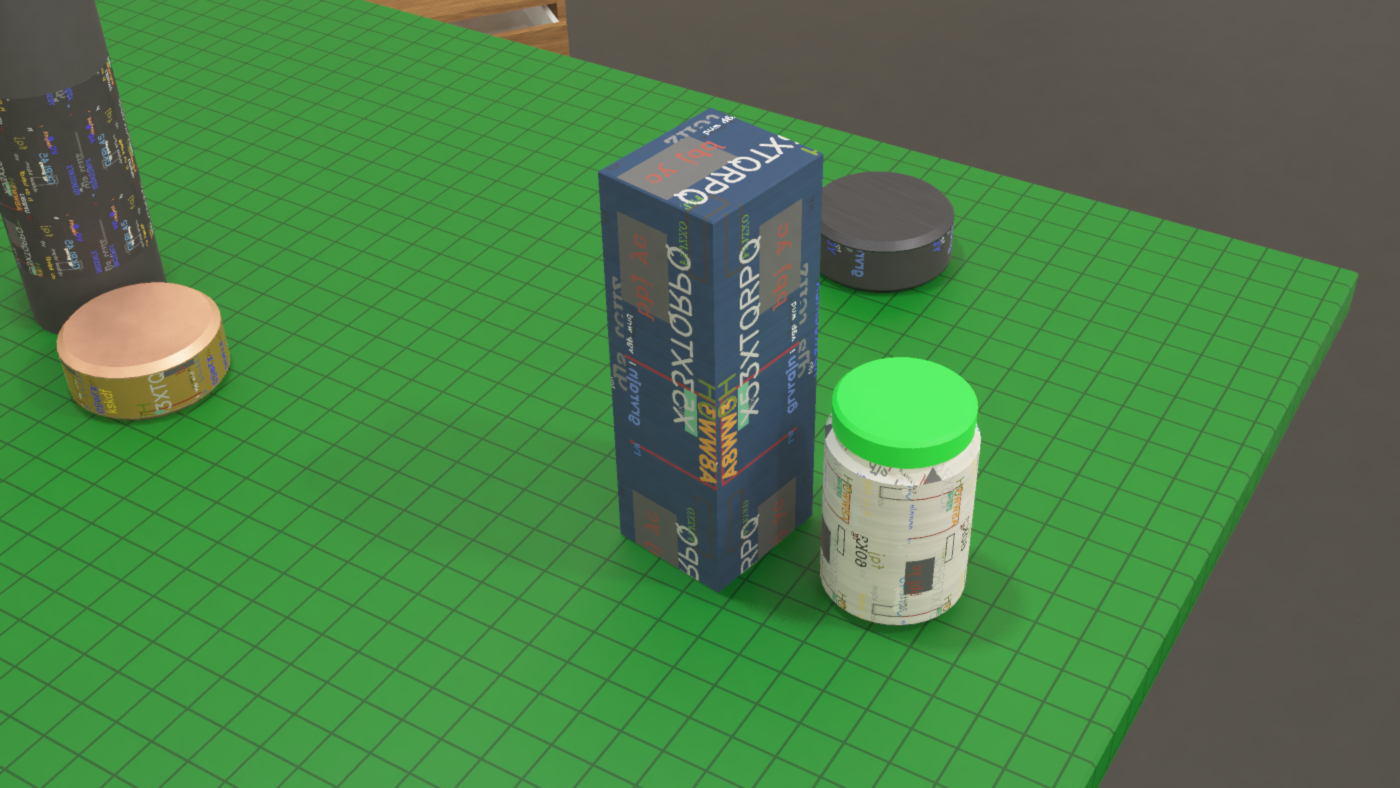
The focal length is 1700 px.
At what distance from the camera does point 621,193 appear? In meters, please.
0.691

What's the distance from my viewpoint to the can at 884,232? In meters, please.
0.962

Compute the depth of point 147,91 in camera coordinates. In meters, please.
1.185

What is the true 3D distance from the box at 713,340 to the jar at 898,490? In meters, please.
0.101

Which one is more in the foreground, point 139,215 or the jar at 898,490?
jar at 898,490

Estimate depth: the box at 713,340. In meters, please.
0.697

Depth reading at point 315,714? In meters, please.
0.733

